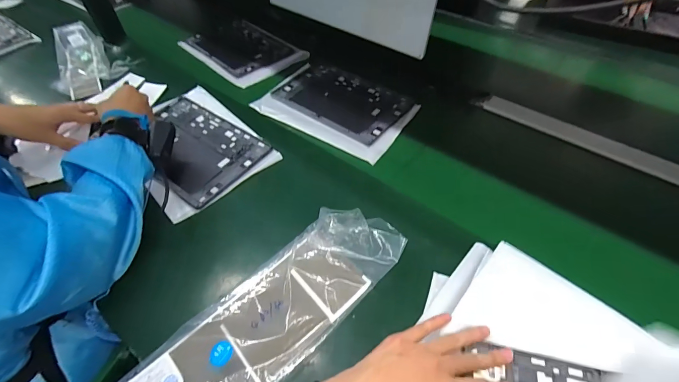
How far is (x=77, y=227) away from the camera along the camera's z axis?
1.217ft

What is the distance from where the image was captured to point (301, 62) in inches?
31.22

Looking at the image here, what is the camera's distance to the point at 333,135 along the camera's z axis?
0.628 m

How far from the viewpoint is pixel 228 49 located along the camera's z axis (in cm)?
83.8

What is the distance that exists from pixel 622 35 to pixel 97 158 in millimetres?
1132

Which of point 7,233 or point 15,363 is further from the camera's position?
point 15,363

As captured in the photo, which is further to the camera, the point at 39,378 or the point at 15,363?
the point at 39,378

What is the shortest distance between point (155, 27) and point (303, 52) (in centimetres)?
39.7

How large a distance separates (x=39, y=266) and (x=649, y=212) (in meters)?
0.819

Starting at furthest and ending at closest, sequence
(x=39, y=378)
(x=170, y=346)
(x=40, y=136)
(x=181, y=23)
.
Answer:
(x=181, y=23) → (x=40, y=136) → (x=39, y=378) → (x=170, y=346)

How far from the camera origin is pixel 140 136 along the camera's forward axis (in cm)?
51.5

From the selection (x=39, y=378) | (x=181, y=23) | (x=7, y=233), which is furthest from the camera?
(x=181, y=23)

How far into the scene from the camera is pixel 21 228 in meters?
0.329

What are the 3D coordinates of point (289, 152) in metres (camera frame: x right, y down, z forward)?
(-0.087, -0.066, 0.593)

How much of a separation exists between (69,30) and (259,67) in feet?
1.465

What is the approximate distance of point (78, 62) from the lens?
2.502 feet

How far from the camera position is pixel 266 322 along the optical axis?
0.398 meters

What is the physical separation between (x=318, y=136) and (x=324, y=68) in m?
0.241

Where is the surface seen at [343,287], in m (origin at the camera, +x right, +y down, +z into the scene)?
(0.005, 0.123, 0.437)

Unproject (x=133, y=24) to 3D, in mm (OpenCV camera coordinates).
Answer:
(-522, -422, 868)

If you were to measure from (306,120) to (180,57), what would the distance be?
39.0 centimetres

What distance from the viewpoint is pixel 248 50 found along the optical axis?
2.756ft

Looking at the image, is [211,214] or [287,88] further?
[287,88]
